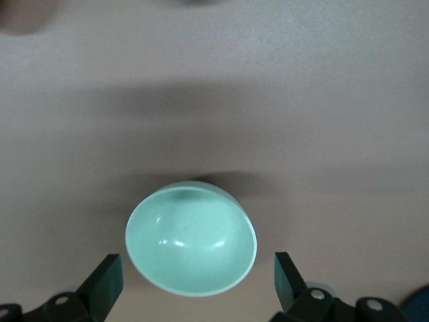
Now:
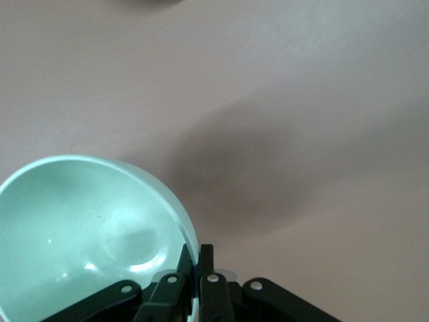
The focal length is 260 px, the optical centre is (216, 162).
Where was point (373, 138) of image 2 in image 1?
[106, 204]
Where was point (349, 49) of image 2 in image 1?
[96, 136]
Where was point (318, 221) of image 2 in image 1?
[60, 245]
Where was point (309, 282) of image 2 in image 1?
[50, 284]
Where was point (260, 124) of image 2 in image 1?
[22, 162]
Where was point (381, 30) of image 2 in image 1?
[120, 133]
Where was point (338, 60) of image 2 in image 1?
[87, 140]
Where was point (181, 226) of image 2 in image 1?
moved
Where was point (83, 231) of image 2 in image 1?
out of view
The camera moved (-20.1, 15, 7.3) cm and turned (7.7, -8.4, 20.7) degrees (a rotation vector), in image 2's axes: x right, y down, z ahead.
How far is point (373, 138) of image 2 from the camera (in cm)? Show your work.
Same point in image 1: (106, 204)
Lens distortion: small
Without the rotation = (106, 204) rotated by (-7.7, 8.4, -20.7) degrees = (172, 267)
Shift in x = 172 - 373 = -201 px
Pixels from centre = 172 - 216 = -44 px
Depth = (focal length * move right - pixels from centre * move ahead) / shift = (260 * (-20.1) - (-44) * 7.3) / (-201) = (-5226 - (-321.2)) / (-201) = -4904.8 / (-201) = 24.4 cm
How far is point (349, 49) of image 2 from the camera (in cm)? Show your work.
Same point in image 1: (96, 136)
Lens distortion: small
Without the rotation = (96, 136) rotated by (-7.7, 8.4, -20.7) degrees = (143, 206)
Shift in x = 143 - 349 = -206 px
Pixels from centre = 143 - 216 = -73 px
Depth = (focal length * move right - pixels from centre * move ahead) / shift = (260 * (-20.1) - (-73) * 7.3) / (-206) = (-5226 - (-532.9)) / (-206) = -4693.1 / (-206) = 22.8 cm
